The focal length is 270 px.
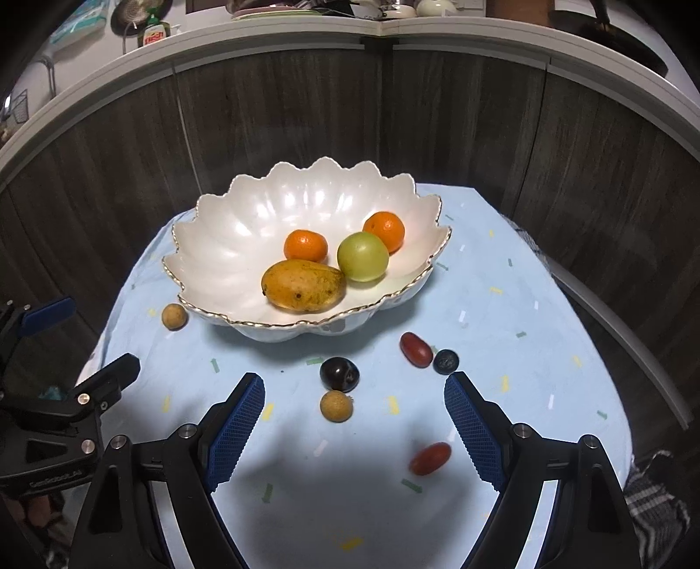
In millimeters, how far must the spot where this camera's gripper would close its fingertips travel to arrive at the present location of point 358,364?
85

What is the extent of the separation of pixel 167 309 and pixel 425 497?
0.28 m

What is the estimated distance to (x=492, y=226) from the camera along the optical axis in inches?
13.36

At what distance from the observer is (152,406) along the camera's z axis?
6.91 inches

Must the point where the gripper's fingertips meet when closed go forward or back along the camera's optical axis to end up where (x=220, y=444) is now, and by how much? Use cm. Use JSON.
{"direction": "back", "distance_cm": 6.0}

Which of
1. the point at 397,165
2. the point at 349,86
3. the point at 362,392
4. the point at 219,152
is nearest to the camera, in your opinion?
the point at 362,392

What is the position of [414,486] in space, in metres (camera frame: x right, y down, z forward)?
(0.040, 0.124, 0.146)

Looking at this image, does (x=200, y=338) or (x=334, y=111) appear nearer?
(x=200, y=338)

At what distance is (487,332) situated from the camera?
8.96 inches

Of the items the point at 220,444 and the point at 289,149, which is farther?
the point at 289,149

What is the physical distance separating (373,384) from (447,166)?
47.2 cm

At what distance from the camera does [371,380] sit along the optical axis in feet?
0.67

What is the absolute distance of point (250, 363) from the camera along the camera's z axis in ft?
0.70

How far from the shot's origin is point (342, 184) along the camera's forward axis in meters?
0.34

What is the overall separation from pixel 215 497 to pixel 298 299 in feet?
0.57

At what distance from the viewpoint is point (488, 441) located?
7.0cm

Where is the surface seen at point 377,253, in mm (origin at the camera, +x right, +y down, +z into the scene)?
(21, -42, 237)

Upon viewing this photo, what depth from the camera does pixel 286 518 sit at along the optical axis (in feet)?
0.43

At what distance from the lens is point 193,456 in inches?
2.39

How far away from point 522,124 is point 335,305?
408mm

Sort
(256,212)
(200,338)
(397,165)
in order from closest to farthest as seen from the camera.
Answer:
(200,338) → (256,212) → (397,165)

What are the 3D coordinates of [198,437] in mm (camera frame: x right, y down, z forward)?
(-50, 44, 68)

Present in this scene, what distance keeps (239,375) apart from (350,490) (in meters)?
0.13

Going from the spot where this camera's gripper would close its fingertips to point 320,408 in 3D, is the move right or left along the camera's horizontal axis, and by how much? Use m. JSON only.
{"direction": "left", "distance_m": 0.026}

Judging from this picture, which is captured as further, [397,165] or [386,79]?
[397,165]

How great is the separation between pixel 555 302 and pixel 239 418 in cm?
31.6

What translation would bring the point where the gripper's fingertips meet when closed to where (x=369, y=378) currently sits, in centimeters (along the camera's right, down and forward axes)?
(1.1, 2.4, 7.5)
